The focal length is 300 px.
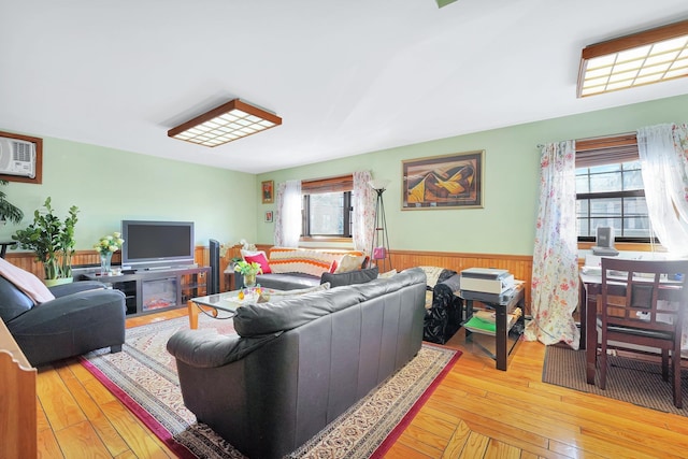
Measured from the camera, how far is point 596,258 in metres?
2.87

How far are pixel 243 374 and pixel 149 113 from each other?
2.94 meters

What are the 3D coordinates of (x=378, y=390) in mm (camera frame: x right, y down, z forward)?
(249, 1148, 2131)

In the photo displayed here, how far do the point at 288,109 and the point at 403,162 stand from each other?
191cm

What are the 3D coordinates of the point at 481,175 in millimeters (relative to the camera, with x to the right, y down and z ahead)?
(1659, -651, 3621)

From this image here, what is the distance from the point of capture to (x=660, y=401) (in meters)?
2.01

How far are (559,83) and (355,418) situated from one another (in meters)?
2.96

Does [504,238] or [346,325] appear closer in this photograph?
[346,325]

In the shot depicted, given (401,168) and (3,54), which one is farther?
(401,168)

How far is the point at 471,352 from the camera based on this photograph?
2.86 meters

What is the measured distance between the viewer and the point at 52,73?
2.28 m

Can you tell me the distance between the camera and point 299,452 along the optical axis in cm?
154

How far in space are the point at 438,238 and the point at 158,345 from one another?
3400 millimetres

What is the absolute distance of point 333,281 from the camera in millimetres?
2318

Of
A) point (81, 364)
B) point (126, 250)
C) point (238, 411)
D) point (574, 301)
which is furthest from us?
point (126, 250)

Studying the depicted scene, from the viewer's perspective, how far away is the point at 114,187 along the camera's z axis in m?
4.37

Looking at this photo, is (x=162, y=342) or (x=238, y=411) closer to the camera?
(x=238, y=411)

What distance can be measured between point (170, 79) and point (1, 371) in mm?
2214

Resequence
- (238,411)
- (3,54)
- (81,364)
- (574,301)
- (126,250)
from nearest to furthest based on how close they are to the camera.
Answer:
(238,411)
(3,54)
(81,364)
(574,301)
(126,250)

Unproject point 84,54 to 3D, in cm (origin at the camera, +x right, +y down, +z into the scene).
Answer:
(-177, -119, 204)

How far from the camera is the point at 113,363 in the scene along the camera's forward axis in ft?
8.35

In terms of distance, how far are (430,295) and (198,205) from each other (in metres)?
4.25

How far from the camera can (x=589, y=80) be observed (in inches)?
91.6
